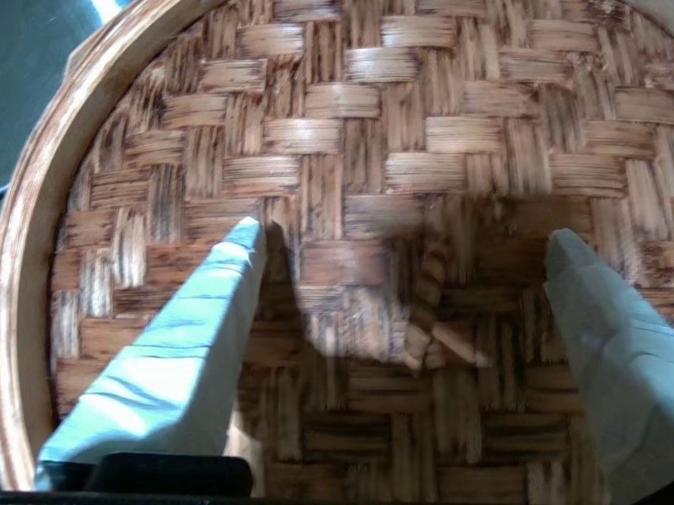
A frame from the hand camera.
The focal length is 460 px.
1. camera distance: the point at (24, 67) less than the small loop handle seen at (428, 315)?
no
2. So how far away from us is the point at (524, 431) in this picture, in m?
approx. 0.126 m
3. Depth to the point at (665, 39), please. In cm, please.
approx. 14.8 cm
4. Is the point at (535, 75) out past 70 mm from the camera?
yes
